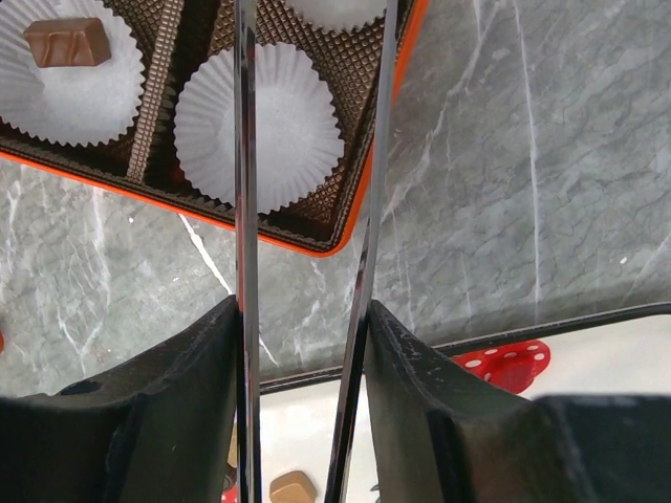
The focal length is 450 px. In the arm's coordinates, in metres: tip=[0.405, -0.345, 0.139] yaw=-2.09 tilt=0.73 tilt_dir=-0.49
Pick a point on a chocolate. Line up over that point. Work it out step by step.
Chocolate: at (67, 41)
Going straight down, the gripper lands at: (321, 252)
Gap right in the image ≈ -0.129 m
Gap up in the image ≈ 0.112 m
Image right, in the arm's axes = (cos(yaw), sin(yaw)) = (cos(-2.09), sin(-2.09)) = (-0.496, -0.868)
Image up, in the arm's axes = (-sin(yaw), cos(yaw)) = (0.868, -0.496)
Move = gap right · image right + gap up · image up = -0.129 · (-0.496, -0.868) + 0.112 · (0.868, -0.496) = (0.161, 0.056) m
Goal = tip + move = (0.405, -0.345) + (0.161, 0.056) = (0.566, -0.289) m
Length of the move = √(0.161² + 0.056²) = 0.170 m
Lined up to begin with (within 0.02 m)? 0.170 ≥ 0.02, so no
